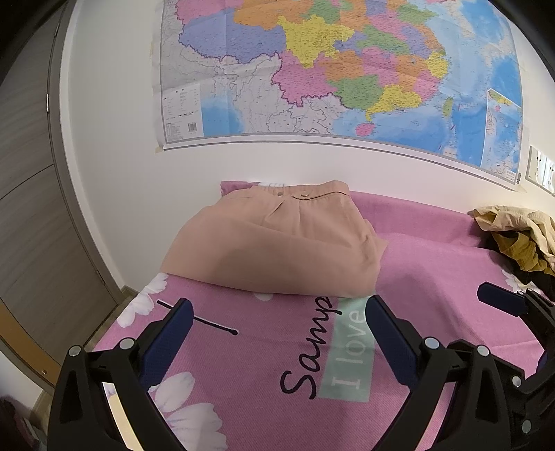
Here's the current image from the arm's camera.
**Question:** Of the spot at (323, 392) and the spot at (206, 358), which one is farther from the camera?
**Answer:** spot at (206, 358)

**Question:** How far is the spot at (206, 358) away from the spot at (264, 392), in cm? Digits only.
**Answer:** 6.6

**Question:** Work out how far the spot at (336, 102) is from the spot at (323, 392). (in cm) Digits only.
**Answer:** 42.6

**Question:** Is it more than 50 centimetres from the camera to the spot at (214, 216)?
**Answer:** no

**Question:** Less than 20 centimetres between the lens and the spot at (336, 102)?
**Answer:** no

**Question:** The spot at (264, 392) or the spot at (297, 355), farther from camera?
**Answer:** spot at (297, 355)

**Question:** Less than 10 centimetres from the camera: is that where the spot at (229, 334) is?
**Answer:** no

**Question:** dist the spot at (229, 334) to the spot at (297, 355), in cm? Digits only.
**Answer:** 7.4

